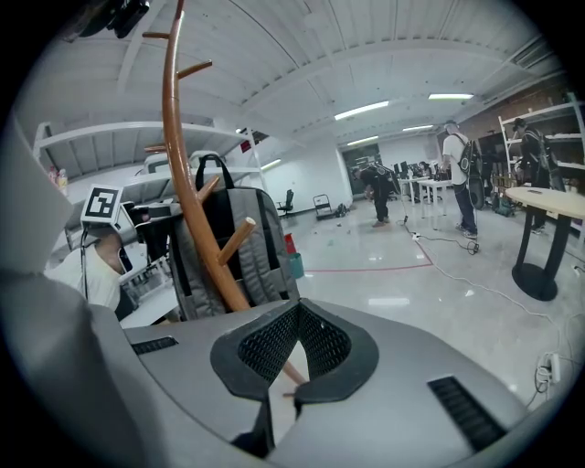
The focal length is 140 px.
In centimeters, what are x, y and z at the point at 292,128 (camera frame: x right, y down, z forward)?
(-15.8, -282.7, 315.2)

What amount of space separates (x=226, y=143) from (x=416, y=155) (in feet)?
18.717

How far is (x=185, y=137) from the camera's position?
2.777 feet

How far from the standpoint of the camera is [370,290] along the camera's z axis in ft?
3.710

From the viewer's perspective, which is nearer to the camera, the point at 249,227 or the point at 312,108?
the point at 249,227

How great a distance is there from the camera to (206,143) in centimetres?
110.1

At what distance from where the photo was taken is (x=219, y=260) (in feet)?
0.640

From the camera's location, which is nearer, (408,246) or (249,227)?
(249,227)

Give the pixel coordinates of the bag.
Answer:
(259, 238)

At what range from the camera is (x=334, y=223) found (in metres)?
3.644

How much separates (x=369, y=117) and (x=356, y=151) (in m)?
1.645

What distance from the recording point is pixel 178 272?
19.5 cm

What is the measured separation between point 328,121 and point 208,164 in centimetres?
336.0

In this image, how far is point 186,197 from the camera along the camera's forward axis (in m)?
0.165

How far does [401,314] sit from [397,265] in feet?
2.174

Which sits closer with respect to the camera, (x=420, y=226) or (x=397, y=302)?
(x=397, y=302)

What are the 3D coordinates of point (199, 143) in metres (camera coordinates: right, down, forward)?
(-0.994, -0.905, 1.060)

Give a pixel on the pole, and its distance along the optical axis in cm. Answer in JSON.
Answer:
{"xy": [182, 174], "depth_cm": 15.9}

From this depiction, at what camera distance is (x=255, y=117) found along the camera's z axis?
6.992 feet
